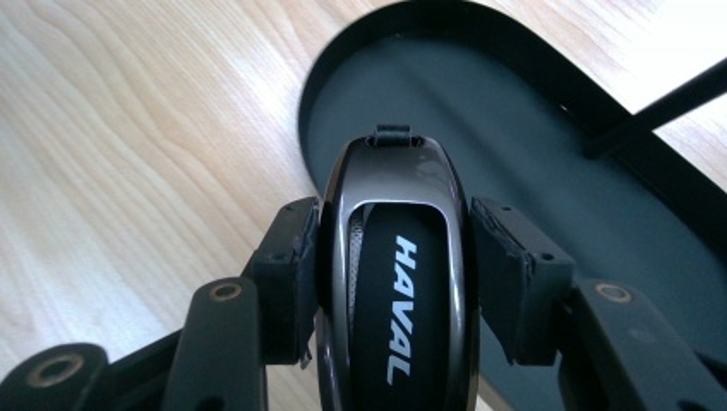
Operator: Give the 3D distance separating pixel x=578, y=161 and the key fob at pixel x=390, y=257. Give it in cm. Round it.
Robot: ~19 cm
